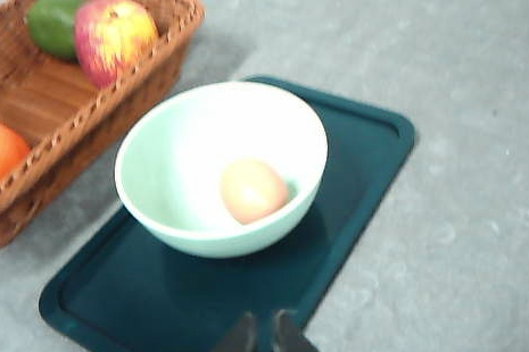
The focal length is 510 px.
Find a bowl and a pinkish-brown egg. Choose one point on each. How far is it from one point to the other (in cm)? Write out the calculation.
Bowl: at (172, 174), depth ~ 35.9 cm
Pinkish-brown egg: at (253, 190), depth ~ 33.9 cm
Gap in the image plane ~ 5.8 cm
Depth gap = 35.9 - 33.9 = 2.0 cm
Straight-line distance = sqrt(gap in the image plane**2 + depth gap**2) = sqrt(5.8**2 + 2.0**2) = 6.1 cm
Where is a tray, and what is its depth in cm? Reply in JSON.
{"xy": [172, 311], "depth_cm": 32.4}
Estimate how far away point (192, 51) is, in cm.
50.7
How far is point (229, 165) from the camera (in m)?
0.365
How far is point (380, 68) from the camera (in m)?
0.456
